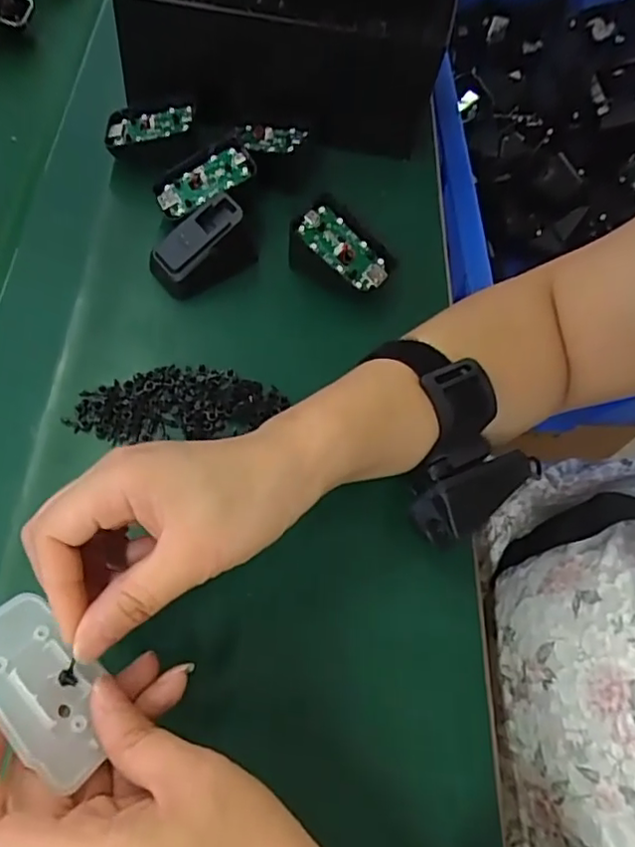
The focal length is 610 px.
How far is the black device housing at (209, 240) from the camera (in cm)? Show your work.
Edge pixels: (157, 280), (247, 220)
Physical size: about 7.3 cm
Size in the image = sqrt((247 - 157)^2 + (280 - 220)^2) = 108 px
Depth = focal length * physical size / size in the image = 610 * 7.3 / 108 = 41.2 cm
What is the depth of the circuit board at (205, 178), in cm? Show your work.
Edge pixels: (158, 206), (249, 154)
Physical size: about 7.3 cm
Size in the image = sqrt((249 - 158)^2 + (206 - 154)^2) = 105 px
Depth = focal length * physical size / size in the image = 610 * 7.3 / 105 = 42.4 cm
